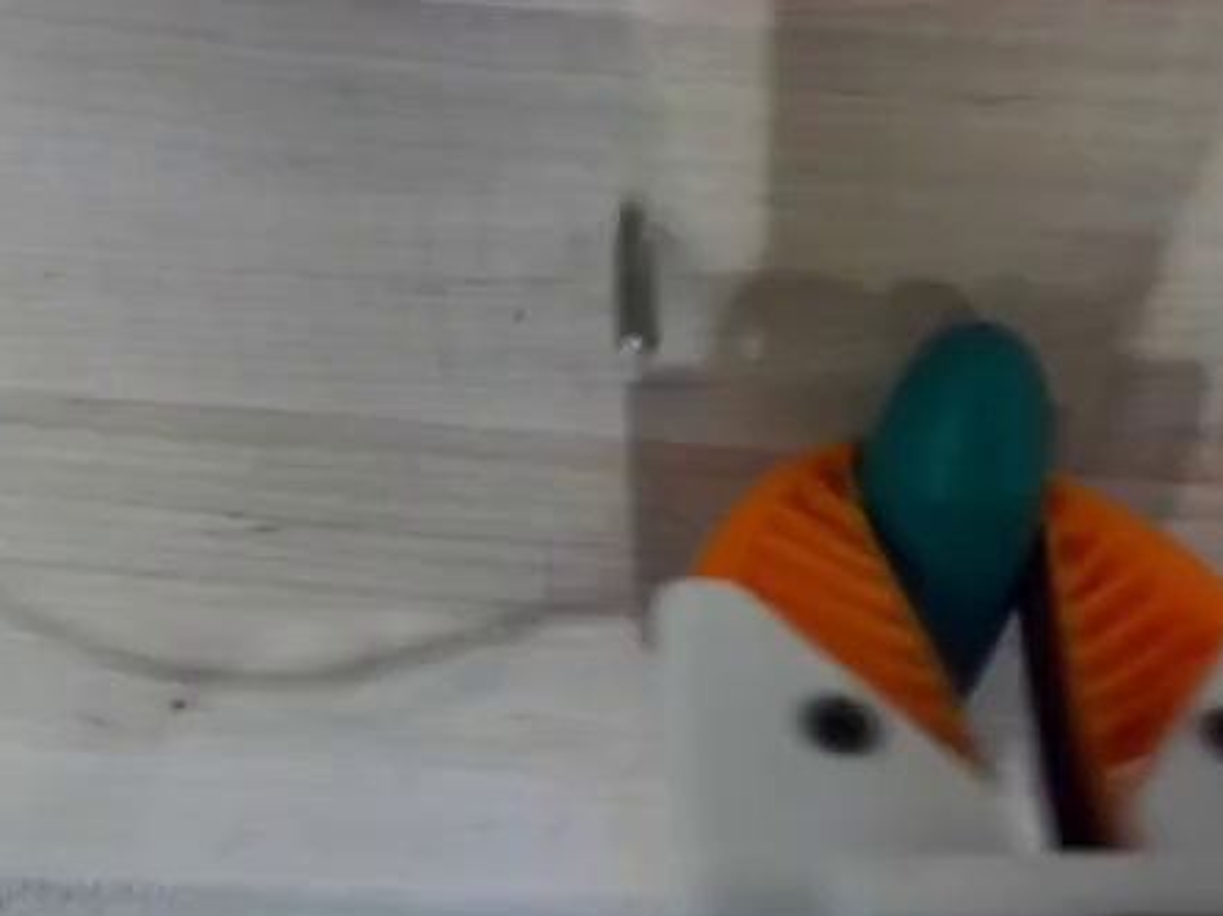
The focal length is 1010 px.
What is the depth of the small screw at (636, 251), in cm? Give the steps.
Real span ~ 2.6 cm
Opposite edges: (636, 197), (636, 352)
Apparent span = 352 - 197 = 155 px
Depth = focal length * real span / apparent span = 1010 * 2.6 / 155 = 16.9 cm
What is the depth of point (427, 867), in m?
0.23
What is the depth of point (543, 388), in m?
0.18
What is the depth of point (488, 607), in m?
0.20
